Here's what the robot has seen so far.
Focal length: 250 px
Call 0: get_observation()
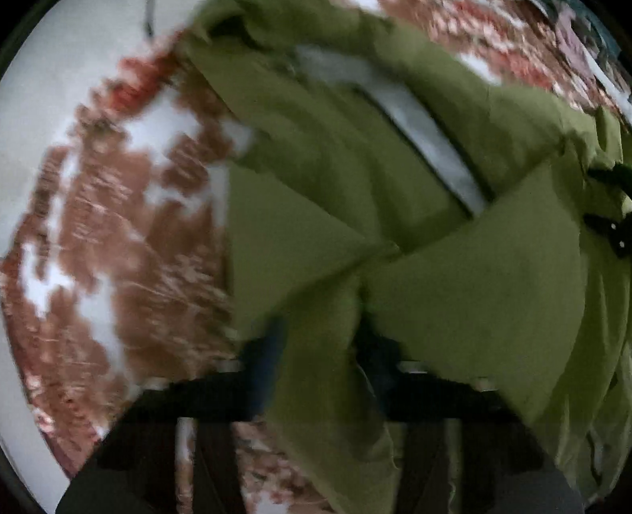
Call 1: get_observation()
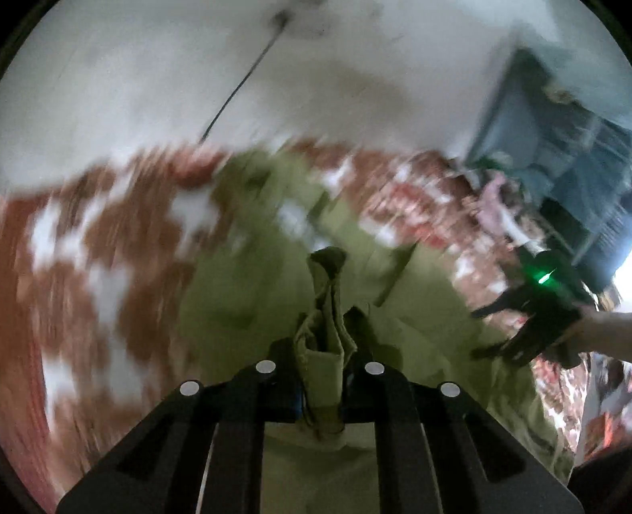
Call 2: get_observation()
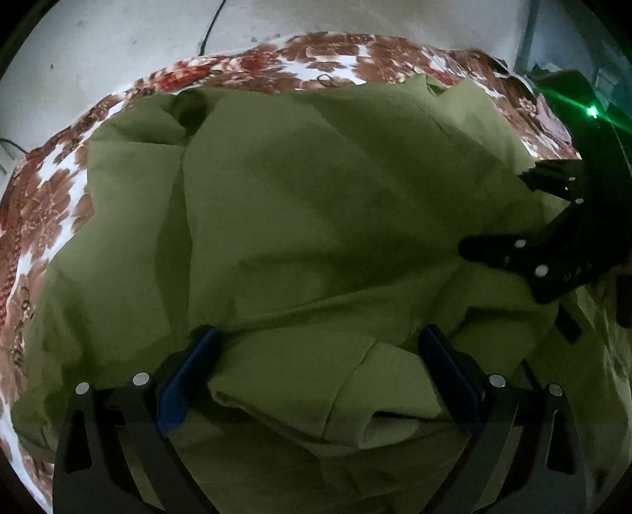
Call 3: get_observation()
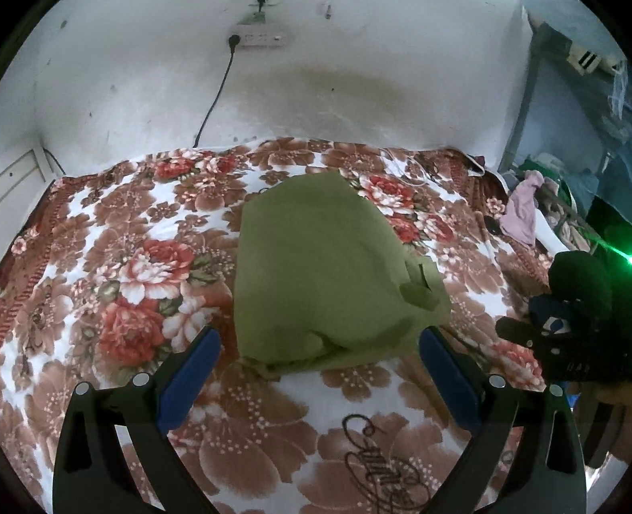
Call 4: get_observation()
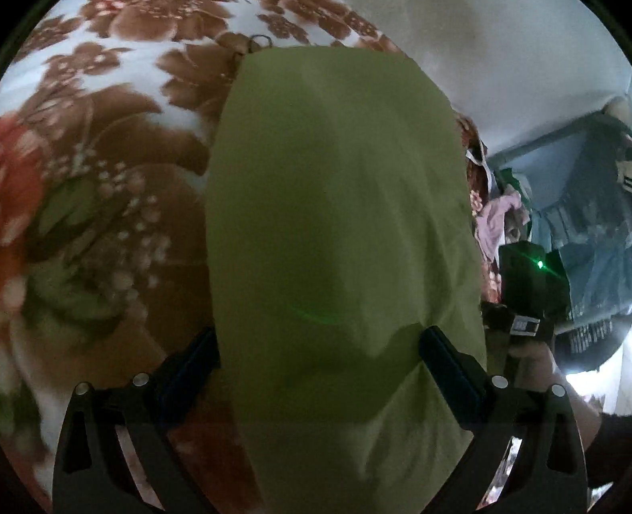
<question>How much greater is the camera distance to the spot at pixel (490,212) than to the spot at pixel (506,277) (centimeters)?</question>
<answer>About 51.9 cm further away.</answer>
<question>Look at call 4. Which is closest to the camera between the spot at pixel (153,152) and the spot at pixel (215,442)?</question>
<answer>It's the spot at pixel (215,442).</answer>
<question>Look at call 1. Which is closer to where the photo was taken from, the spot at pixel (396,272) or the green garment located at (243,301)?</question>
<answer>The green garment located at (243,301) is closer.</answer>
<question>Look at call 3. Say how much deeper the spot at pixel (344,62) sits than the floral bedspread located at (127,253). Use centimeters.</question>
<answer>By about 20.6 cm.</answer>
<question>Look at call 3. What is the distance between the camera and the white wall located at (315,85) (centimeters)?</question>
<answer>Roughly 65.3 cm from the viewpoint.</answer>
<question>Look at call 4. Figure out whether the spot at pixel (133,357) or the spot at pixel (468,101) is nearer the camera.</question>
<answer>It's the spot at pixel (133,357).</answer>
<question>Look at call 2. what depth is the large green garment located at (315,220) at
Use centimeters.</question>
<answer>12.7 cm.</answer>
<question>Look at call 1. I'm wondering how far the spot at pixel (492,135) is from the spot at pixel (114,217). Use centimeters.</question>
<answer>Roughly 176.6 cm.</answer>
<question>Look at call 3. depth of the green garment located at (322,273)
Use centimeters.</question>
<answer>Estimated at 30.8 cm.</answer>
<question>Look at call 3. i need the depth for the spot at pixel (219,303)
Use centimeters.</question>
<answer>It's roughly 35.8 cm from the lens.</answer>
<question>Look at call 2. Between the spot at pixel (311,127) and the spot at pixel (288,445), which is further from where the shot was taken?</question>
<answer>The spot at pixel (311,127), I'd say.</answer>
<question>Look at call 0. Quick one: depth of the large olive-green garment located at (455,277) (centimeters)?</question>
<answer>That's 11.3 cm.</answer>
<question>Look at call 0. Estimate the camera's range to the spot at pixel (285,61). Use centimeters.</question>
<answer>It's about 19.2 cm away.</answer>
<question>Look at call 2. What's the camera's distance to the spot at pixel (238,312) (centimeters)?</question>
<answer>Depth: 10.9 cm.</answer>
